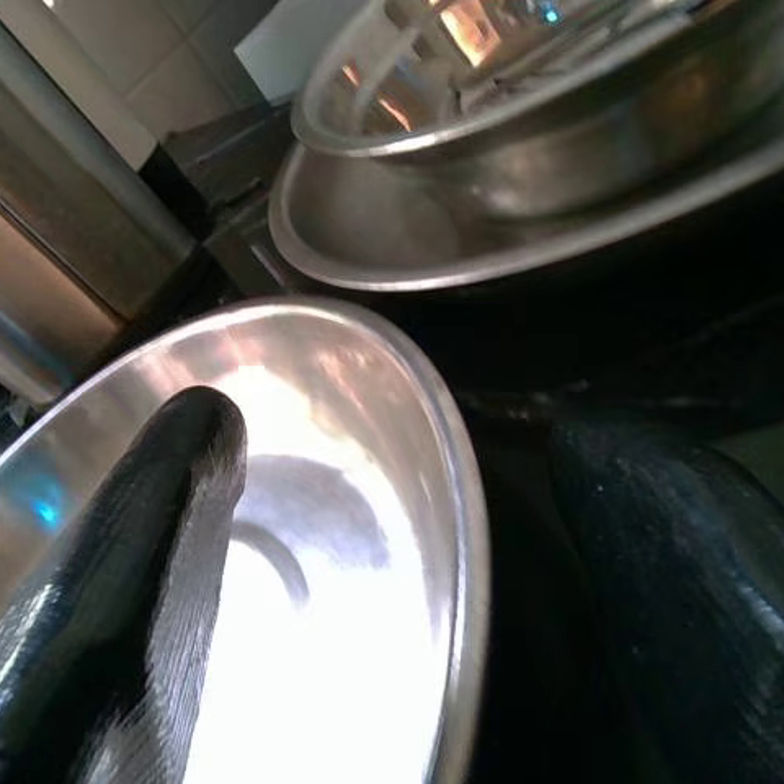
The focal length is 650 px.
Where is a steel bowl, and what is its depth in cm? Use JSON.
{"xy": [598, 126], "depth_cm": 13.1}
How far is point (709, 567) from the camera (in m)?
0.063
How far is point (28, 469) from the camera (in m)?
0.205
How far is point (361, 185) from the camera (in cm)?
21.3
